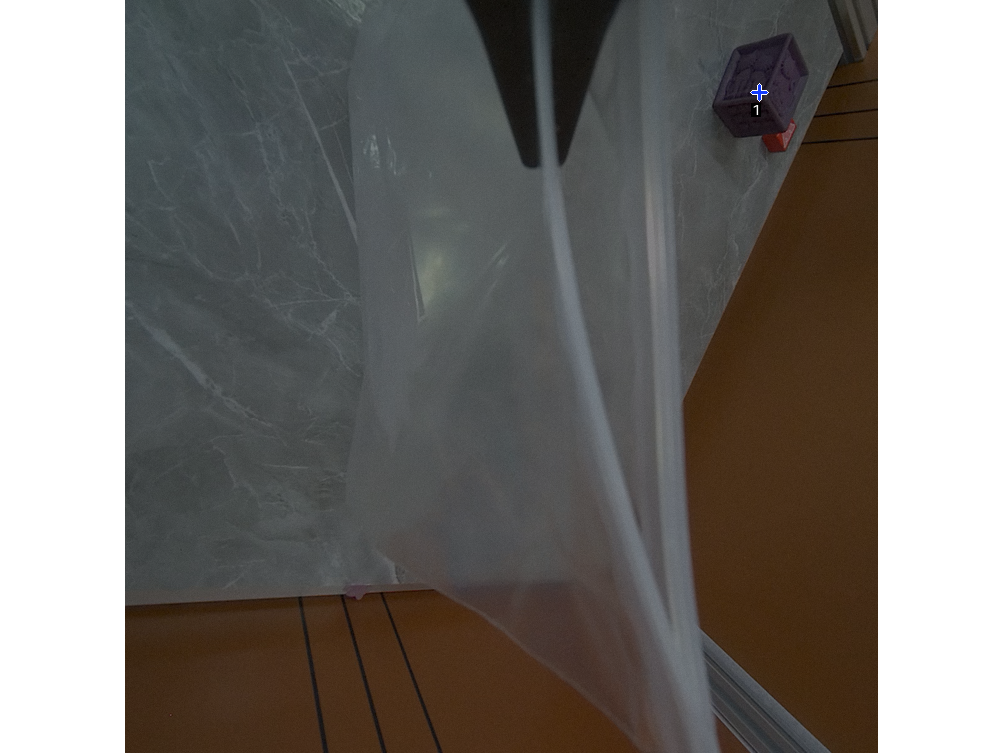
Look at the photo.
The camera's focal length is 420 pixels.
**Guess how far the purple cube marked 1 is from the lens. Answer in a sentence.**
The distance between the lens and the purple cube marked 1 is 38.7 cm.

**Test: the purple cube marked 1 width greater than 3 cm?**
yes

